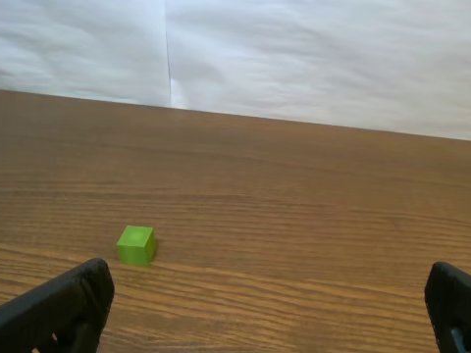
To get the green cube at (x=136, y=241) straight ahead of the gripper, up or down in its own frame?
Down.
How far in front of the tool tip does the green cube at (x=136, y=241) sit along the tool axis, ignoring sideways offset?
6.4 in.
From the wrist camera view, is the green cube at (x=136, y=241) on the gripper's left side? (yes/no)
Yes.
